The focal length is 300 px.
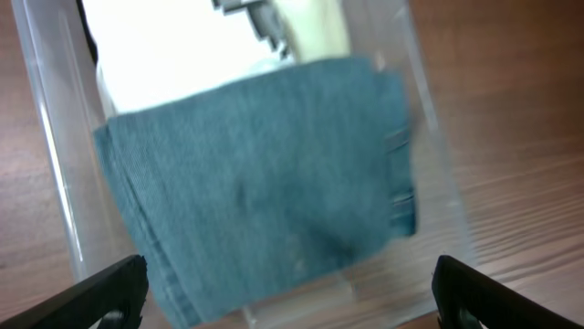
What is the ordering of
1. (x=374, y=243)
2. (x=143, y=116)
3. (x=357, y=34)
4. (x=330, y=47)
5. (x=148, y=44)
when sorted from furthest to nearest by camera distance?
(x=357, y=34) > (x=330, y=47) > (x=374, y=243) > (x=148, y=44) > (x=143, y=116)

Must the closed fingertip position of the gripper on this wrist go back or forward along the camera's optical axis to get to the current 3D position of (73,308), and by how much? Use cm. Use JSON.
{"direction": "back", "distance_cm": 3.1}

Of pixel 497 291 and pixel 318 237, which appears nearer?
pixel 497 291

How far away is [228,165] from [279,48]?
0.350 feet

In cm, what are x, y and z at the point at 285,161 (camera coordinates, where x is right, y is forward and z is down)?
(-0.6, 21.4, -0.3)

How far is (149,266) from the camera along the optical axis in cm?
19.7

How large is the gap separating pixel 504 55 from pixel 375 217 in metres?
0.36

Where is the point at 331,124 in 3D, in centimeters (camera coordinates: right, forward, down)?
(2.8, 21.9, -3.0)

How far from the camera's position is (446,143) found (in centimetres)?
38.9

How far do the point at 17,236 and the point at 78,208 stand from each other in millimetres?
166

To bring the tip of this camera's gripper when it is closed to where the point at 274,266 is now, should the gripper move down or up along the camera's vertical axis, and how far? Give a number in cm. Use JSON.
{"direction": "down", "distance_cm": 4.4}

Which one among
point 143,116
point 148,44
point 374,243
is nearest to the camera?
point 143,116

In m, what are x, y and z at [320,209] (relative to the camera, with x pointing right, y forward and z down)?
(0.021, 0.230, 0.034)

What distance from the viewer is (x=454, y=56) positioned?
0.40 m

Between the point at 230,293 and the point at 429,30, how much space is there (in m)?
0.40

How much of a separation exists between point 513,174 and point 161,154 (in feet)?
1.46

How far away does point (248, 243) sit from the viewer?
0.22 meters

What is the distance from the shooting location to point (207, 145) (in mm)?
196

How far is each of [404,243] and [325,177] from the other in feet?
0.66

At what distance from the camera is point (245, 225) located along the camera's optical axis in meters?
0.22

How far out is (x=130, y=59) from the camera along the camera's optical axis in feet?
0.73

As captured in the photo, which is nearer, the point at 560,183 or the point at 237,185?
the point at 237,185

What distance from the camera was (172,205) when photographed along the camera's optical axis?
191 mm

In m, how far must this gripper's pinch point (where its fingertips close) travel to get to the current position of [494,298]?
0.06

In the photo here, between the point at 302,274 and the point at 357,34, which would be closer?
the point at 302,274

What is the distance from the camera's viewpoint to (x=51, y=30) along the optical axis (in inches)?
8.16

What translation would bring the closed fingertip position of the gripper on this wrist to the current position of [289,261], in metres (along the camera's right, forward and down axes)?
(-0.003, 0.139, 0.042)
